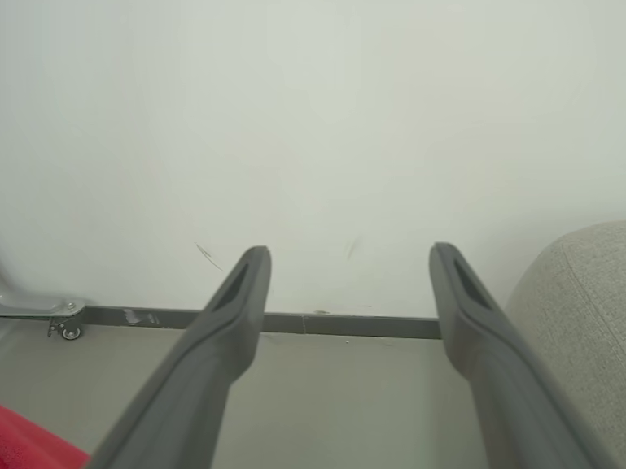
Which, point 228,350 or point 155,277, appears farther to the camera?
point 155,277

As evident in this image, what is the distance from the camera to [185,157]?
0.669 metres

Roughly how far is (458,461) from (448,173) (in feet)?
1.372

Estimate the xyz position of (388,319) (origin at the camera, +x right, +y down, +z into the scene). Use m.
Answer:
(0.145, 0.163, 0.745)

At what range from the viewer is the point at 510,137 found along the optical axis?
1.792 feet

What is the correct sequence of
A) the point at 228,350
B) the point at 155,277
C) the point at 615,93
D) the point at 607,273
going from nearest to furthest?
1. the point at 228,350
2. the point at 607,273
3. the point at 615,93
4. the point at 155,277

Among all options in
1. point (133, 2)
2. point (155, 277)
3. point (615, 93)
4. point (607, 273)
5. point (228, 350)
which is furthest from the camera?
point (155, 277)

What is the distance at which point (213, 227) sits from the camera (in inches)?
28.45

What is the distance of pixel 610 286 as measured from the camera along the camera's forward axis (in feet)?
0.977

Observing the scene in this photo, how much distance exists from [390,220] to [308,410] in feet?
1.114

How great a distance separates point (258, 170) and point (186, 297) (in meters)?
0.336

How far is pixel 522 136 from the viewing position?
54.2cm

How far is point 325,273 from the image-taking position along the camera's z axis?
724mm

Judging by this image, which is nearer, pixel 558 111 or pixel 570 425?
pixel 570 425

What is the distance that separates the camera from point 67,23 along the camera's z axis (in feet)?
1.992

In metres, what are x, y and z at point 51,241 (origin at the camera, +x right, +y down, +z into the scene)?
(-0.520, 0.014, 0.816)

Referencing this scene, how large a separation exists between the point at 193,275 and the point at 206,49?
1.322 ft

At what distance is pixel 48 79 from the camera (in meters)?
0.654

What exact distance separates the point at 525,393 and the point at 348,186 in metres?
0.578

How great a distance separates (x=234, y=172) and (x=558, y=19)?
0.478 meters

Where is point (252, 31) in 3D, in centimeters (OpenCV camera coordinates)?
(-7.8, -26.5, 55.6)

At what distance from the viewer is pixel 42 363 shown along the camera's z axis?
31.42 inches
